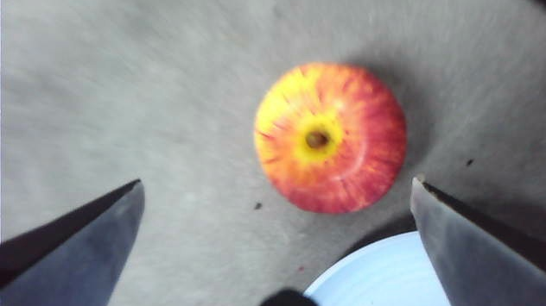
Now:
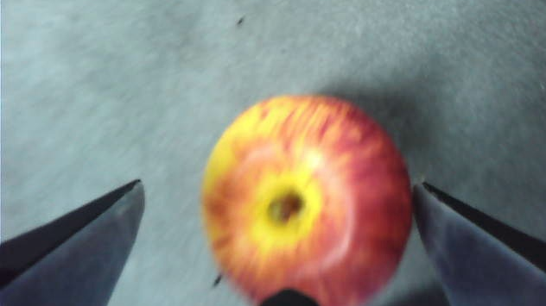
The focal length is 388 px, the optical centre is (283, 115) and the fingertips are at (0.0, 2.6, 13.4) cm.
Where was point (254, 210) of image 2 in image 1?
[296, 138]
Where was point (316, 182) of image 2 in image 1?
[340, 120]
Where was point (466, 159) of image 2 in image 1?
[452, 116]
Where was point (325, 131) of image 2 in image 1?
[347, 86]
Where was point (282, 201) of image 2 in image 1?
[315, 133]
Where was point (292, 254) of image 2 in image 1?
[322, 167]
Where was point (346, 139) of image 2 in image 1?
[362, 91]
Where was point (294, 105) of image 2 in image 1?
[325, 67]
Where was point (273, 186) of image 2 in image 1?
[310, 122]
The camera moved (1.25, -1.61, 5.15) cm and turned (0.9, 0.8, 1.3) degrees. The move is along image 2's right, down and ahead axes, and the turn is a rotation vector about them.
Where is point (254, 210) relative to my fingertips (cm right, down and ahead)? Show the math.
Match in image 1: (296, 138)
Lens distortion: small
Without the rotation = (296, 138) rotated by (-0.9, -0.8, -1.3) degrees = (291, 144)
Parallax in y = 144 - 210 = -66 px
Pixels from centre = 144 - 115 = 29 px
Depth = (focal length × move down - pixels from centre × move ahead) / parallax = (388 × (-1.61) - 29 × 5.15) / (-66) = (-624.68 - 149.35) / (-66) = -774.03 / (-66) = 11.7 cm
Right of the camera = (x - centre x) × depth / focal length = (254 - 283) × 11.7 / 388 = -0.9 cm
Down from the camera = (y - centre y) × depth / focal length = (210 - 115) × 11.7 / 388 = 2.9 cm
From the fingertips = (right, down, depth) - fingertips = (-0.9, 2.9, 11.7) - (0.0, 2.6, 13.4) = (-0.9, 0.3, -1.7) cm
Between the fingers? yes
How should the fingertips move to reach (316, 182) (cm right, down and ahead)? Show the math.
Match in image 1: (340, 120)
Lens distortion: small
Without the rotation = (340, 120) rotated by (-0.9, -0.8, -1.3) degrees = (335, 125)
Parallax in y = 125 - 182 = -57 px
Pixels from centre = 125 - 115 = 10 px
Depth = (focal length × move down - pixels from centre × move ahead) / parallax = (388 × (-1.61) - 10 × 5.15) / (-57) = (-624.68 - 51.5) / (-57) = -676.18 / (-57) = 11.9 cm
Right of the camera = (x - centre x) × depth / focal length = (316 - 283) × 11.9 / 388 = 1.0 cm
Down from the camera = (y - centre y) × depth / focal length = (182 - 115) × 11.9 / 388 = 2.1 cm
From the fingertips = (right, down, depth) - fingertips = (1.0, 2.1, 11.9) - (0.0, 2.6, 13.4) = (1.0, -0.5, -1.5) cm
Between the fingers? maybe
